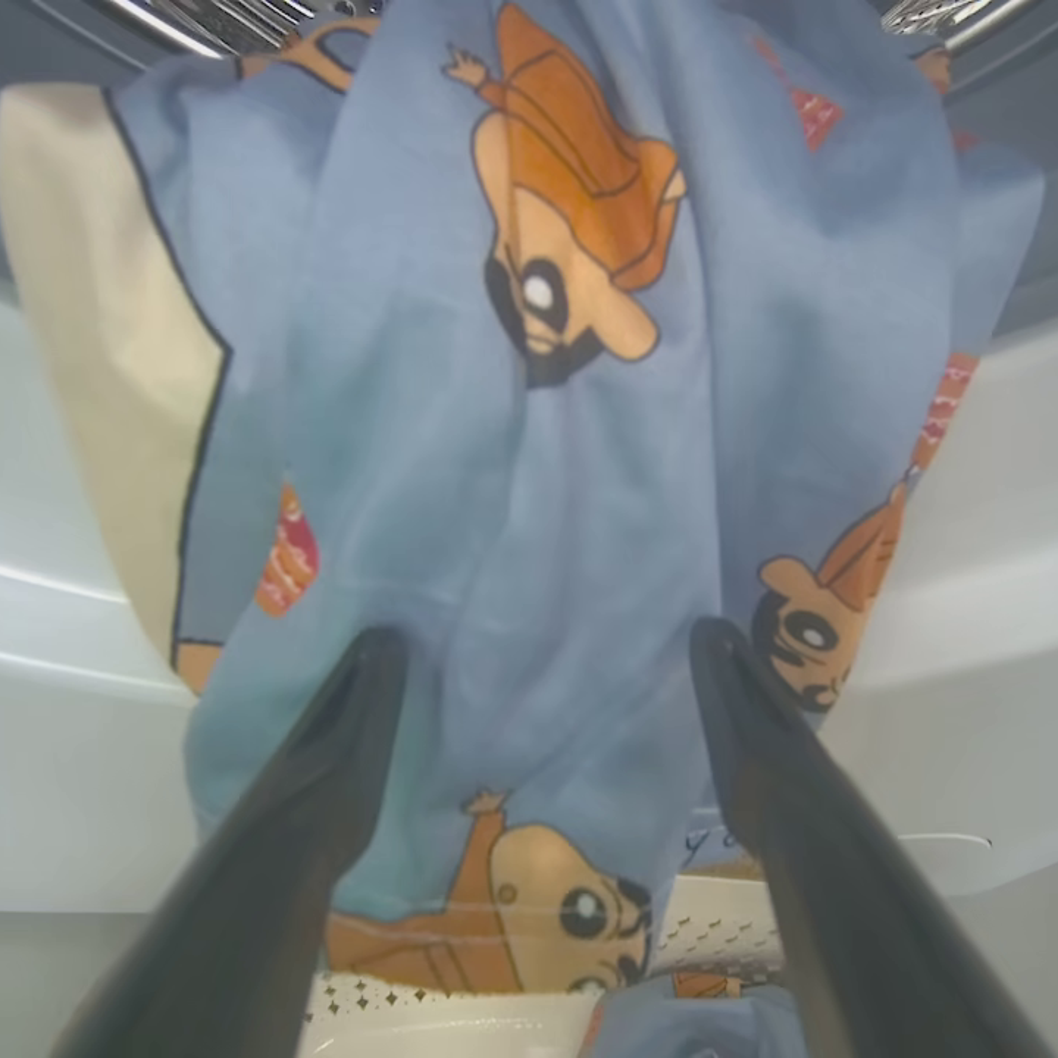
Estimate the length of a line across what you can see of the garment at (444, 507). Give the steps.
Actual size ≈ 14.0 cm
Endpoints: (122, 582), (947, 392)
Size in the image = √((947 − 122)² + (582 − 392)²) = 847 px
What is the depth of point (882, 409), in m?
0.103
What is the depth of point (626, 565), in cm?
10.1
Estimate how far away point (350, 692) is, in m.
0.089
